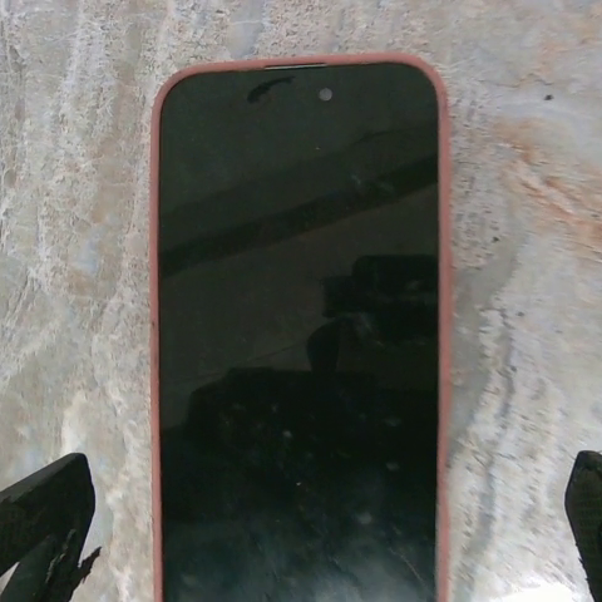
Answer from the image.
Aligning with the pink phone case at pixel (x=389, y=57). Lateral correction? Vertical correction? right: 1.4 centimetres; up: 7.4 centimetres
